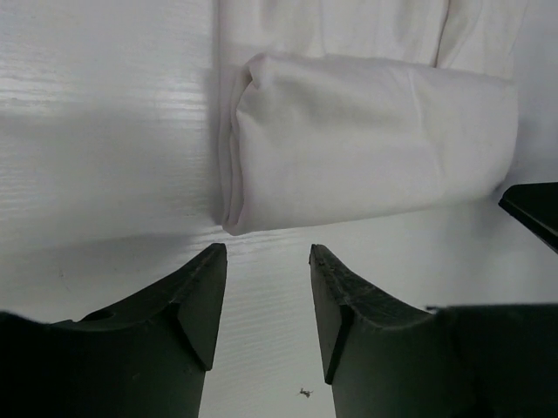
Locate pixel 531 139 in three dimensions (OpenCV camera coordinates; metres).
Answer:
(0.249, -0.074, 0.335)

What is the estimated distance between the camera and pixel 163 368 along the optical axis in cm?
9.2

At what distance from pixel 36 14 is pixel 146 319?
130 millimetres

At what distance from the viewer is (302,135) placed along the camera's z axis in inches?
6.85

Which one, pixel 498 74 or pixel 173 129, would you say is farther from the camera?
pixel 498 74

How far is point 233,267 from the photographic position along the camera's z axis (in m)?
0.197

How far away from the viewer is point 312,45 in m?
0.187

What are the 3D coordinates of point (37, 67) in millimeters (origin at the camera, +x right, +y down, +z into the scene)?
(-97, -58, 134)

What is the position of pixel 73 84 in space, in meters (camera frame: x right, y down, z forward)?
(-0.087, -0.055, 0.142)

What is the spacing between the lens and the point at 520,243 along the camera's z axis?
369mm

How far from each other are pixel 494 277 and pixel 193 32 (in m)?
0.364

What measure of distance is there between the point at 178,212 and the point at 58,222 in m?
0.052

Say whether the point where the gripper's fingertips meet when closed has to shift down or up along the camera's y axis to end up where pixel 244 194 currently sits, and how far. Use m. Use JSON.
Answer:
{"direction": "up", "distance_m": 0.026}

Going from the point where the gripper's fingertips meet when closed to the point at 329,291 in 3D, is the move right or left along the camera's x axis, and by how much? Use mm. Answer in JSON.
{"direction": "right", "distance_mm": 22}

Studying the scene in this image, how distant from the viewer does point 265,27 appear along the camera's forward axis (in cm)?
17.4

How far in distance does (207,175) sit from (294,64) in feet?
0.228

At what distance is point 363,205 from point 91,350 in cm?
16.6

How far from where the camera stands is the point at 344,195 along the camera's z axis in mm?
192

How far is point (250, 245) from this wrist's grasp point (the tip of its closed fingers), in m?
0.052

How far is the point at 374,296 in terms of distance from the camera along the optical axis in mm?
88

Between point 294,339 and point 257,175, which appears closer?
point 257,175

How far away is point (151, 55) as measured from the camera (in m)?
0.154

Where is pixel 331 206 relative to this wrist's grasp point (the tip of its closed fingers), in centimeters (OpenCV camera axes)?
(3.4, -2.0, 4.1)

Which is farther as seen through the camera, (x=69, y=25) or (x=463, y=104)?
(x=463, y=104)

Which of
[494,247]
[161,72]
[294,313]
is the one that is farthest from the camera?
[494,247]

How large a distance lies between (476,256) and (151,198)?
11.96 inches

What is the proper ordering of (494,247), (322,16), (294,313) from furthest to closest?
1. (494,247)
2. (294,313)
3. (322,16)
